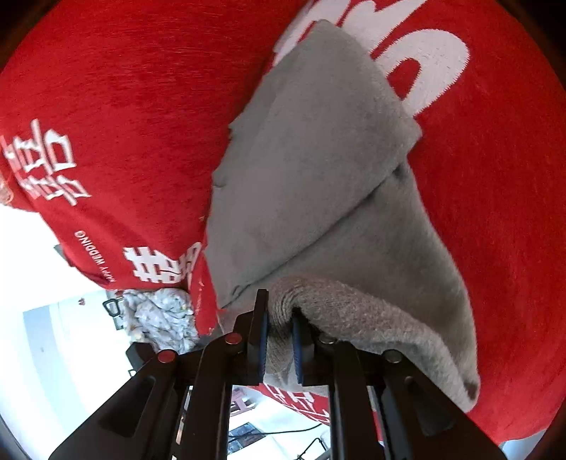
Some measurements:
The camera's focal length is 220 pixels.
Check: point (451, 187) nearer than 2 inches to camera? no
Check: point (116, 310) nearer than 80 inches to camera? yes
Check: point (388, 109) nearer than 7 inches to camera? yes
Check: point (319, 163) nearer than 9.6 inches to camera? yes
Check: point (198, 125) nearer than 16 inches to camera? yes
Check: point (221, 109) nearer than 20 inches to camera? yes
